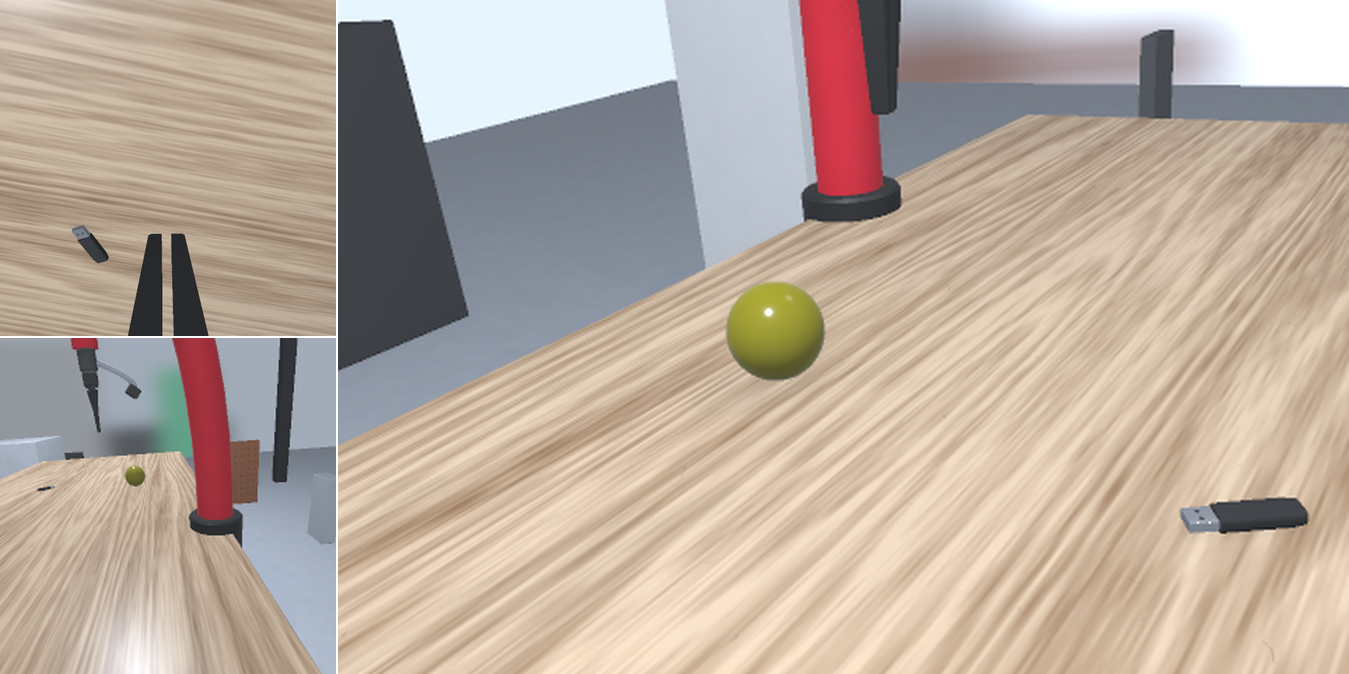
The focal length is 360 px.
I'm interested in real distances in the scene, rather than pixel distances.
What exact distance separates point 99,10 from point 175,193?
15.3 centimetres

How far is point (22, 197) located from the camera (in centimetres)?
31.7

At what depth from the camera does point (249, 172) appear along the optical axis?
0.291 m

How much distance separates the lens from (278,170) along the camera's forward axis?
289mm

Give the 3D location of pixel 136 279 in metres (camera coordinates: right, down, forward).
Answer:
(-0.033, 0.117, 0.380)

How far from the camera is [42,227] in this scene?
33.9 cm

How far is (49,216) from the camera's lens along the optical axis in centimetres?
32.9

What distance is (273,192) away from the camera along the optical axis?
302 millimetres

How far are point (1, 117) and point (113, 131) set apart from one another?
3.32 inches

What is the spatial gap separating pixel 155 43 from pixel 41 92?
89 millimetres

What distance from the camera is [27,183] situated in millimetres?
307

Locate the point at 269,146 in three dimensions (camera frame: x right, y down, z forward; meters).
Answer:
(0.077, -0.016, 0.276)

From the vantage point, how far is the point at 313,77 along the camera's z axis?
0.242m

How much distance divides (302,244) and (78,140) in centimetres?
22.2

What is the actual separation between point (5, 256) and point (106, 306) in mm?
125

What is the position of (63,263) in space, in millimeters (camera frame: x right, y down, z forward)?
(-107, 97, 369)

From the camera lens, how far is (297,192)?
30.1 centimetres
